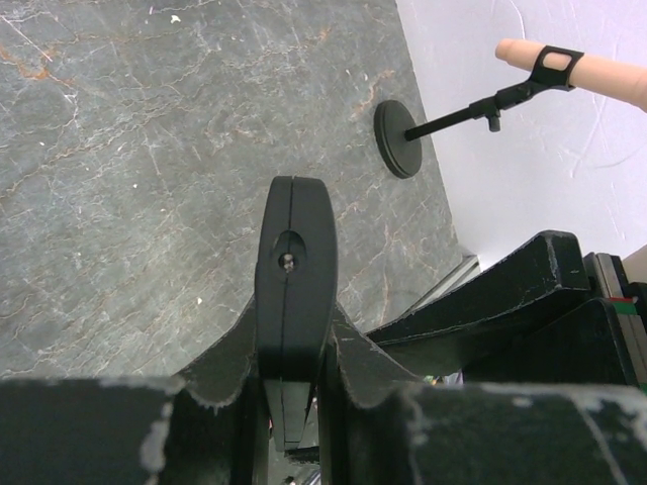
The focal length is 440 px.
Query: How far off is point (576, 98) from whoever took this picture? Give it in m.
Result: 0.695 m
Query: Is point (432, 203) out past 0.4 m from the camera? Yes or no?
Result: yes
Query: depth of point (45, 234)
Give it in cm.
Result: 24.9 cm
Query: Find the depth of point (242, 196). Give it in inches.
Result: 15.0 in
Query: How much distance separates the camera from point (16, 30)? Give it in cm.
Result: 25.3 cm
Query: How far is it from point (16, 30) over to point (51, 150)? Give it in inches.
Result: 2.9 in
